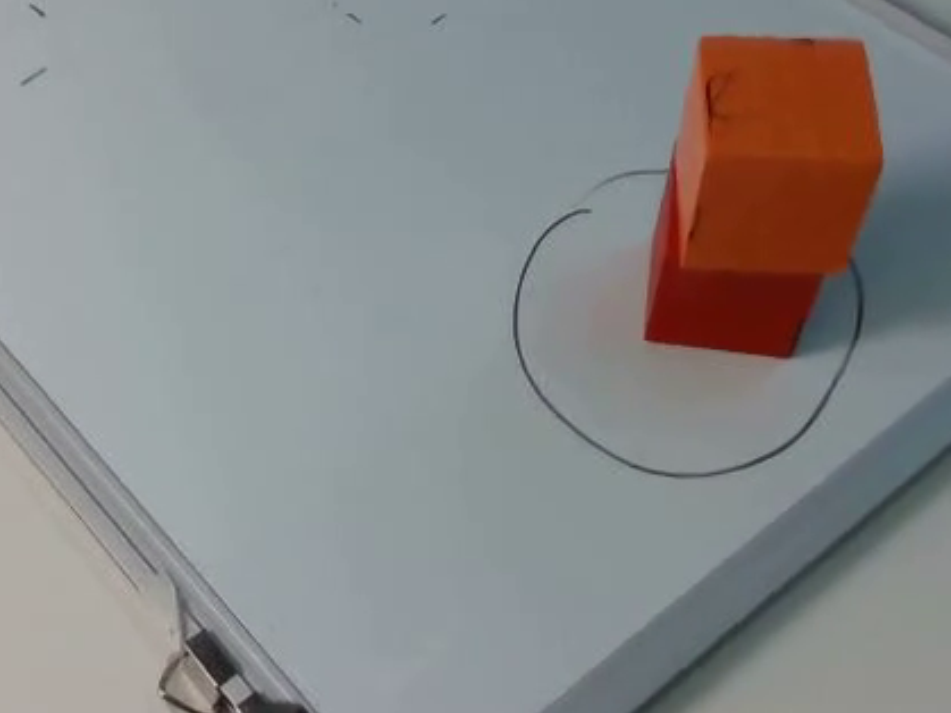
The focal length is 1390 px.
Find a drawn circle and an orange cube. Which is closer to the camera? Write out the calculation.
Drawn circle: pixel (675, 412), depth: about 46.6 cm
Orange cube: pixel (779, 151), depth: about 39.7 cm
Depths: 39.7 < 46.6
Closer: orange cube
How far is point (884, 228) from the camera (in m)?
0.513
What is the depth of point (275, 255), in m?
0.513
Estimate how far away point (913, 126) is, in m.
0.544
